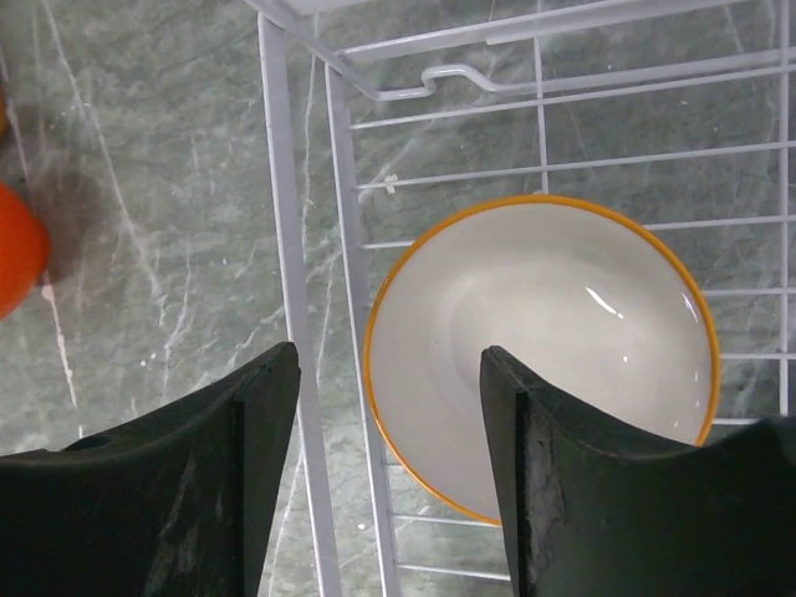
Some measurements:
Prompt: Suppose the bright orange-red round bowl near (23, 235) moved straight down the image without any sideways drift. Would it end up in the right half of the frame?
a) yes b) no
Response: b

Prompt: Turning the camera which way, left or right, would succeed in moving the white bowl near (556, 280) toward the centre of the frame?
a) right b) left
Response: a

